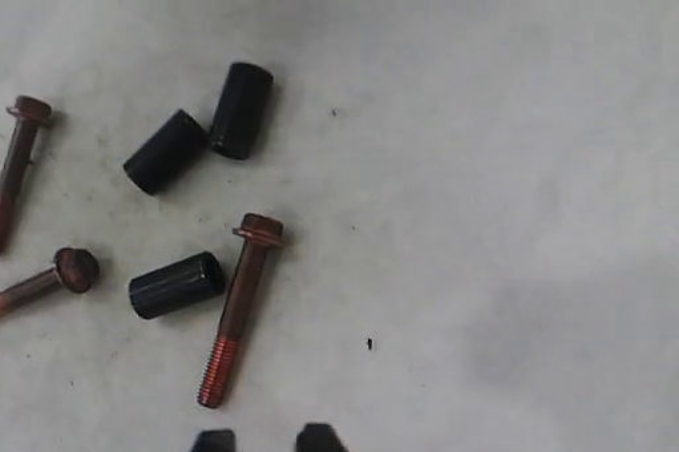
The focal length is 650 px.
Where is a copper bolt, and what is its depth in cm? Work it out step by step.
Position in the image: (33, 113)
Edge pixels: (3, 249), (32, 97)
Size in the image = sqrt((32 - 3)^2 + (249 - 97)^2) = 155 px
Physical size: about 6.7 cm
Depth = focal length * physical size / size in the image = 650 * 6.7 / 155 = 28.1 cm
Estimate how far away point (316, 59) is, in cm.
24.3
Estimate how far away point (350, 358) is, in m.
0.221
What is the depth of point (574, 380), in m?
0.194
